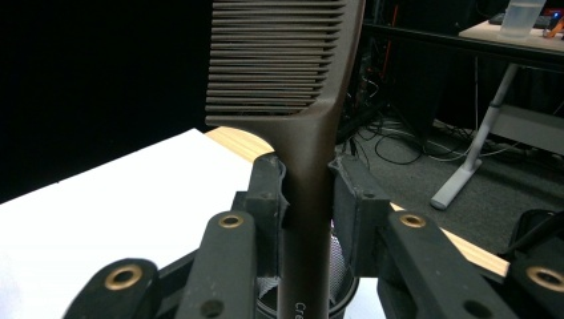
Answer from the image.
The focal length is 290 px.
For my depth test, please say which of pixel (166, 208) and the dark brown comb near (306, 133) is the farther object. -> pixel (166, 208)
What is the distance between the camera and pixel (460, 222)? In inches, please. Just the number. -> 48.2
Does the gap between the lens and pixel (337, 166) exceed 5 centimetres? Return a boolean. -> True
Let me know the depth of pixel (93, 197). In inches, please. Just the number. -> 16.6
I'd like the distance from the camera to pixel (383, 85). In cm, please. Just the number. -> 189.8
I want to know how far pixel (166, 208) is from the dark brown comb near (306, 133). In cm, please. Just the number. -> 36.4
